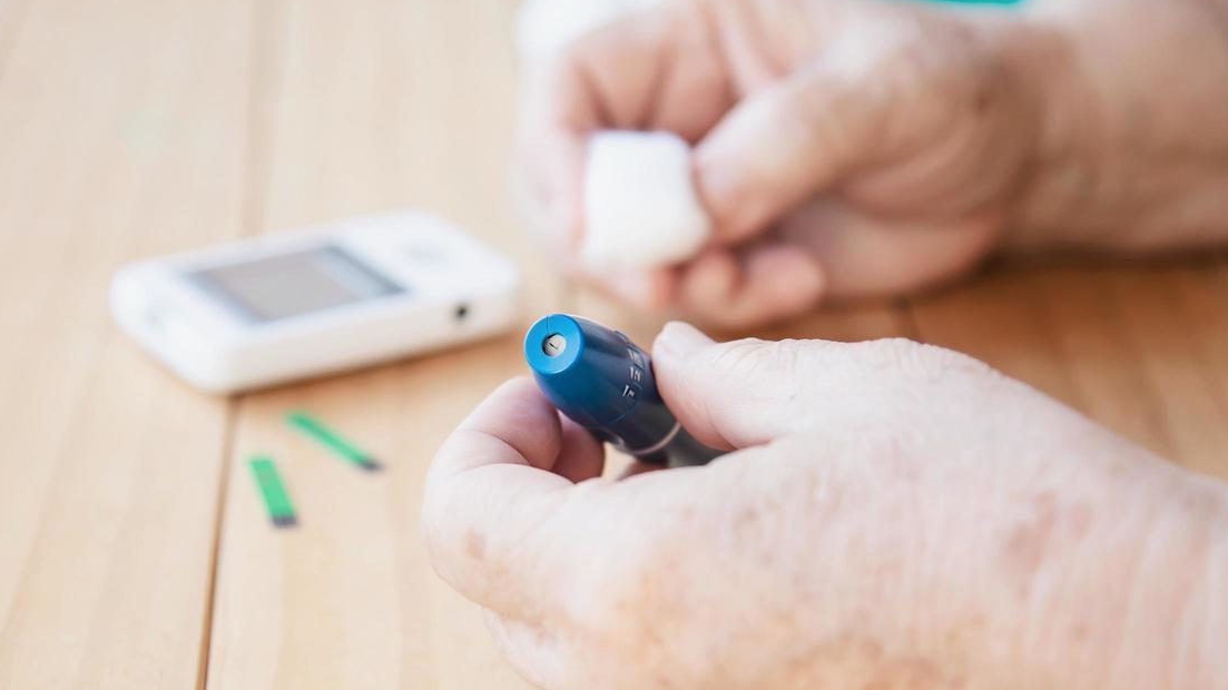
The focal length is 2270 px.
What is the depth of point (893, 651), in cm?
36.2
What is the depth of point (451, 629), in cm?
42.7
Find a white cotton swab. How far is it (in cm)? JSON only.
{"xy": [640, 201], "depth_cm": 49.4}
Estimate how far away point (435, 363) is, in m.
0.50
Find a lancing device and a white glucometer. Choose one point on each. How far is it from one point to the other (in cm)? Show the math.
Lancing device: pixel (608, 390), depth: about 39.7 cm
White glucometer: pixel (315, 301), depth: about 49.8 cm
Offset in the image plane: about 6.3 cm
Depth offset = 49.8 - 39.7 = 10.1 cm
Total distance = sqrt(offset in the image plane^2 + depth offset^2) = sqrt(6.3^2 + 10.1^2) = 11.9 cm
